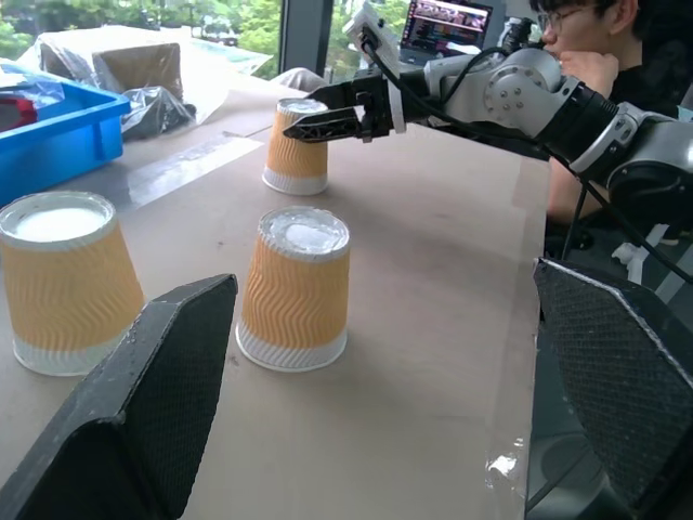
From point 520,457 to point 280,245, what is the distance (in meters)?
0.180

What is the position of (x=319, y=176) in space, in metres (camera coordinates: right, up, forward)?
(-0.029, 0.092, 0.466)

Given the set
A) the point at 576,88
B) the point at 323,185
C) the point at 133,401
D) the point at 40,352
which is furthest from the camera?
the point at 323,185

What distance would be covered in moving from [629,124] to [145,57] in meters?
0.583

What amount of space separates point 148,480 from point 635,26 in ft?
3.528

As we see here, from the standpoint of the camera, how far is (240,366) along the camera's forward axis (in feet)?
0.863

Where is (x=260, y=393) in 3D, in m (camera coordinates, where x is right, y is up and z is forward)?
(-0.050, -0.077, 0.247)

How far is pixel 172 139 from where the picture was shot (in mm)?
547

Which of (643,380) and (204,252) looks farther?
(204,252)

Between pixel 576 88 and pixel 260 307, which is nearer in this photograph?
pixel 260 307

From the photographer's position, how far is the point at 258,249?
0.824ft

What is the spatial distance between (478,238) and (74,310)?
350mm

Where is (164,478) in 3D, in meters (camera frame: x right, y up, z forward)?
(-0.028, -0.033, 0.064)

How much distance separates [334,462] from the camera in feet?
0.722

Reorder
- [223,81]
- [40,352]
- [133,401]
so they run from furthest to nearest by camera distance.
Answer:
1. [223,81]
2. [40,352]
3. [133,401]

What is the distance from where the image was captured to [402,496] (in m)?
0.211

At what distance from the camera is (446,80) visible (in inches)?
15.17

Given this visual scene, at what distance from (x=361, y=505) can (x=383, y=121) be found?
32.7 cm

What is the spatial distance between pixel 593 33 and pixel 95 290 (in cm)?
94.6

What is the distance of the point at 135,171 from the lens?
1.504 ft

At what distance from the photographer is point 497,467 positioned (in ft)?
0.761

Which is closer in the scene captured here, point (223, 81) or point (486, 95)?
point (486, 95)

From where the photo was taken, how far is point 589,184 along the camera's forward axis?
38.4 centimetres
